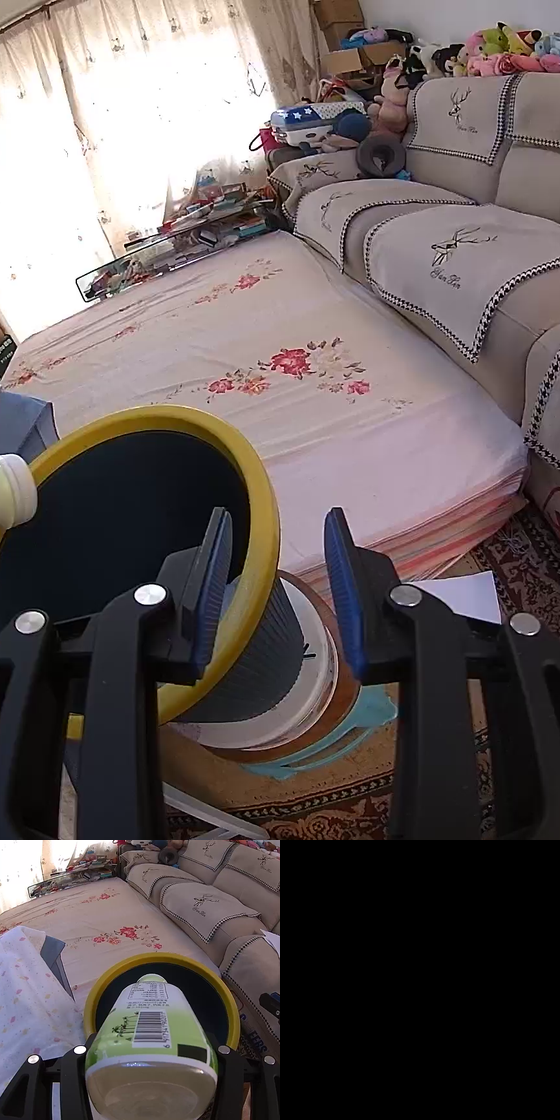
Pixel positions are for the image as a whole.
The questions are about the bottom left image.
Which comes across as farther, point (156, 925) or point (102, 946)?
point (156, 925)

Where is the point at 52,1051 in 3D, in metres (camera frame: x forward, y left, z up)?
(0.136, 0.090, -0.072)

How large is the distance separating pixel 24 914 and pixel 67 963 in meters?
1.17

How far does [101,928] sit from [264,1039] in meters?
1.29

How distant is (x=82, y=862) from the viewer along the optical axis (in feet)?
5.86

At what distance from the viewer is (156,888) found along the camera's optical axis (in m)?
1.21

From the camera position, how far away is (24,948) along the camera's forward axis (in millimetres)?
219

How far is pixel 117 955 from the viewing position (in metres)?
0.95

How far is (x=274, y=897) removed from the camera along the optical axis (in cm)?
77.0

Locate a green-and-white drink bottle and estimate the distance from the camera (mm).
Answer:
[150,1043], 66 mm

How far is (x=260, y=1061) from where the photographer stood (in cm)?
6.0

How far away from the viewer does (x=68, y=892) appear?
5.357ft

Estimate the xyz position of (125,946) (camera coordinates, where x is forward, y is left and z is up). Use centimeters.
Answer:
(100.6, 9.2, 21.0)

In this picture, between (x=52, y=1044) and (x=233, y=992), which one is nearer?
(x=52, y=1044)

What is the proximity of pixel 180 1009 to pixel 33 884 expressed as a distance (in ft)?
8.91

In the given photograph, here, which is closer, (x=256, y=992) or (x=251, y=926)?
(x=256, y=992)

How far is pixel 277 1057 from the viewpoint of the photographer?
21.55 inches

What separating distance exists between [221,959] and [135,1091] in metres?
0.94
